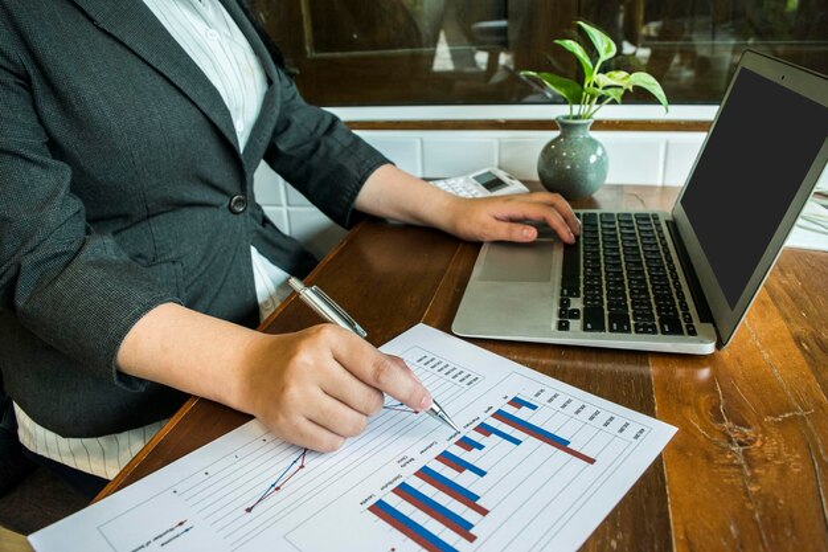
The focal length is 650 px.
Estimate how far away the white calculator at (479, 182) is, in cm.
105.8
